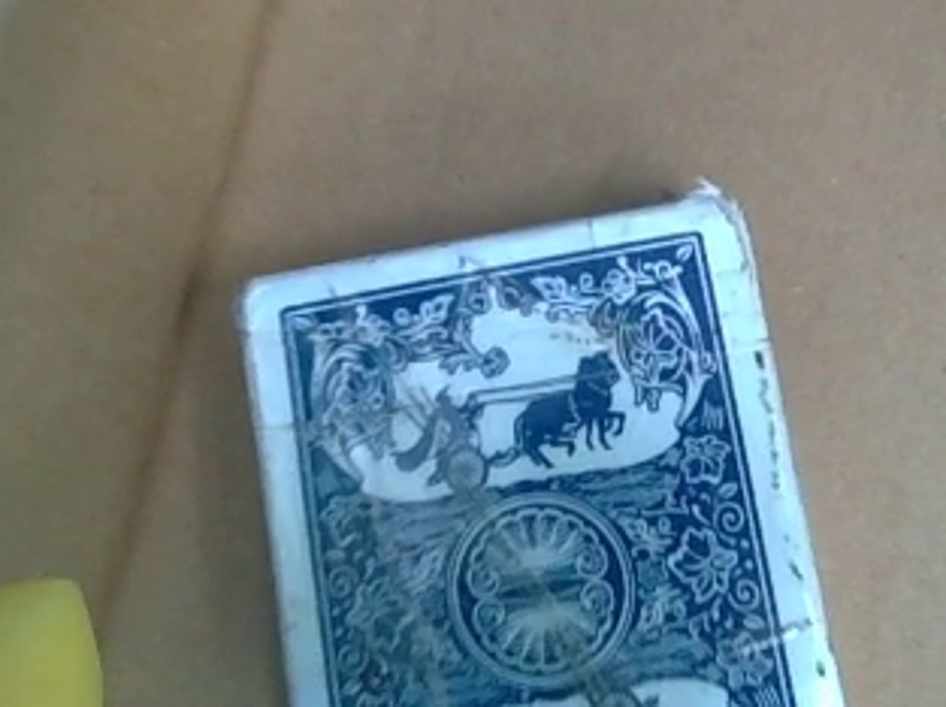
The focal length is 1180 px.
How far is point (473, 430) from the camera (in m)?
0.146
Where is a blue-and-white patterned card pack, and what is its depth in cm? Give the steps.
Location: (566, 702)
Edge pixels: (282, 626), (810, 562)
Size in pixels = sqrt((810 - 282)^2 + (626 - 562)^2) = 532 px
Actual size ≈ 6.4 cm
Distance from the camera = focal length * actual size / size in pixels = 1180 * 6.4 / 532 = 14.2 cm
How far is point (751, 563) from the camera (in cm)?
14.0
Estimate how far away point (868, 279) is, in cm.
16.8
